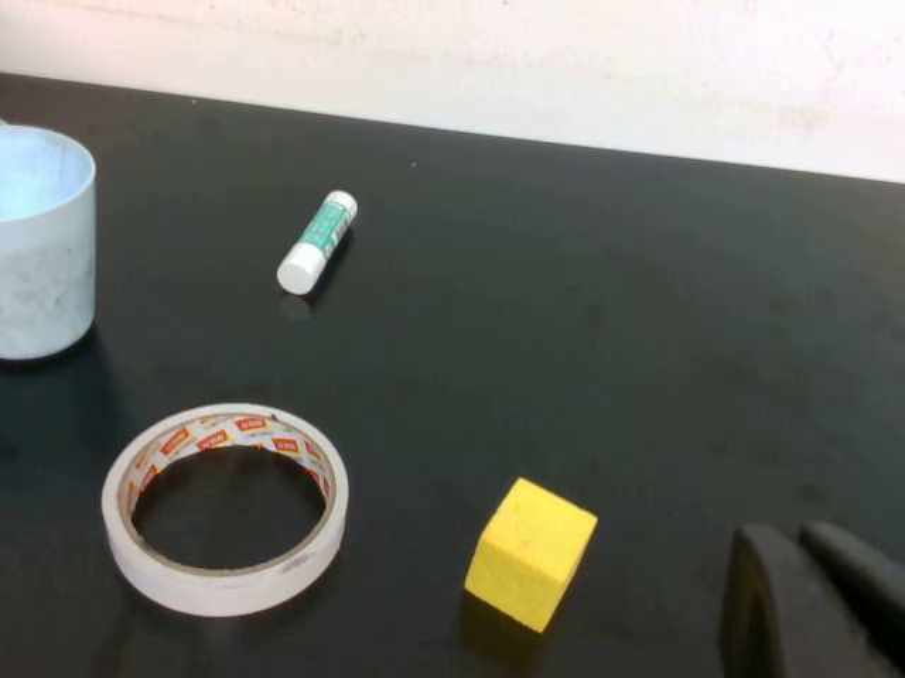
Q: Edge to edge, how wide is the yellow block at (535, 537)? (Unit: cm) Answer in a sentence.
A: A gripper closing on the yellow block at (535, 537) needs an opening of about 3.5 cm.
